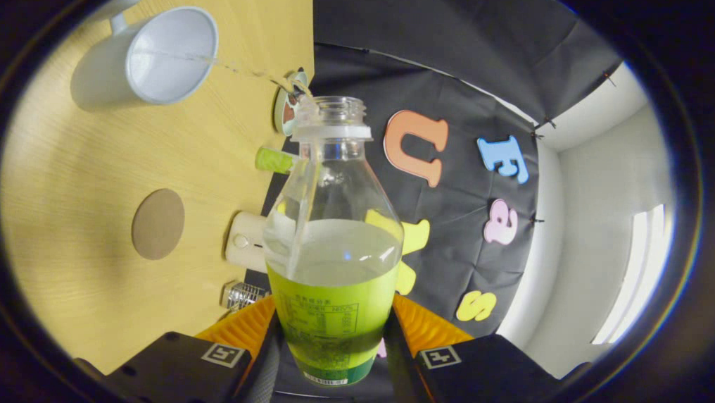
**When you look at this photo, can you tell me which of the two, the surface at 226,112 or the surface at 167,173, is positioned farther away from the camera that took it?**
The surface at 226,112

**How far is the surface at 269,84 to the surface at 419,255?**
82.5 cm

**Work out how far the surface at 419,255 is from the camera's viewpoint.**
84.7 cm

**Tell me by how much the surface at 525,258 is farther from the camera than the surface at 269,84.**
53.7 cm

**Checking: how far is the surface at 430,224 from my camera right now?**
86.0 cm

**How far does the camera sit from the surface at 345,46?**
76.9 cm

